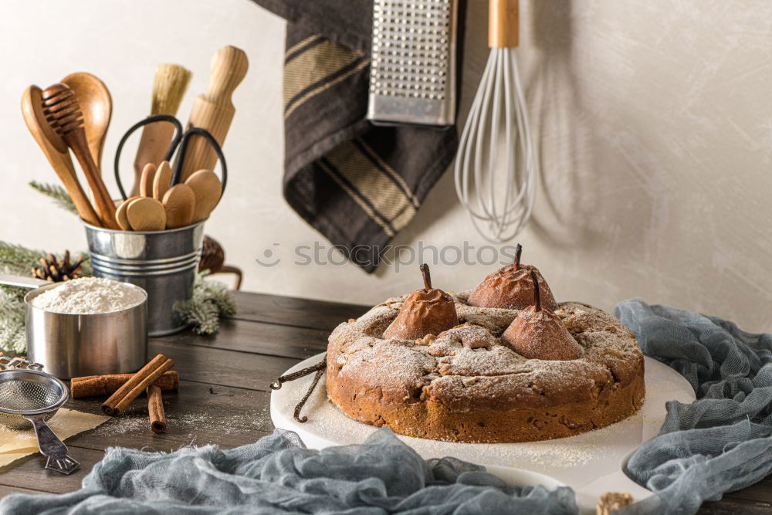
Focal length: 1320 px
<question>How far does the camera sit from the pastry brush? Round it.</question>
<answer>About 1.3 m.</answer>
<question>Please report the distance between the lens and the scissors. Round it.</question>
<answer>About 1.3 m.</answer>
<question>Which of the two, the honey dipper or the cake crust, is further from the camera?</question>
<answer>The honey dipper.</answer>
